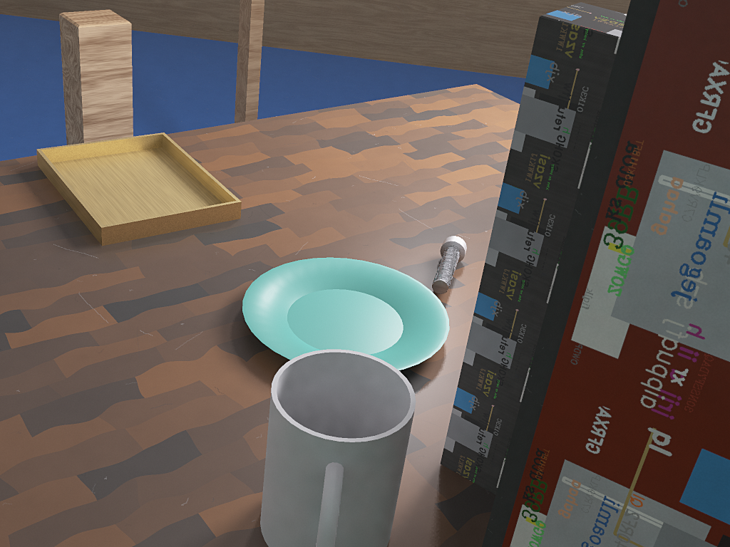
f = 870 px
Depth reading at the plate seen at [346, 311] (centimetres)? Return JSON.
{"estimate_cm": 76.3}
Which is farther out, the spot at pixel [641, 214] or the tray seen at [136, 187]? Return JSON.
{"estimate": "tray seen at [136, 187]"}
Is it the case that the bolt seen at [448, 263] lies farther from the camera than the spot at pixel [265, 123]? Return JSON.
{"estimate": false}
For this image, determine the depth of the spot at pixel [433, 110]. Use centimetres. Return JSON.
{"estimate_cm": 124.3}
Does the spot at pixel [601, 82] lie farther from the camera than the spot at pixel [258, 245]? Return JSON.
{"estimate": false}
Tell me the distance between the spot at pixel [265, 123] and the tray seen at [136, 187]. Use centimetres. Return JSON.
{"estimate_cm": 25.5}
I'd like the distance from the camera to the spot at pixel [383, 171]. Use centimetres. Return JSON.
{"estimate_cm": 103.9}
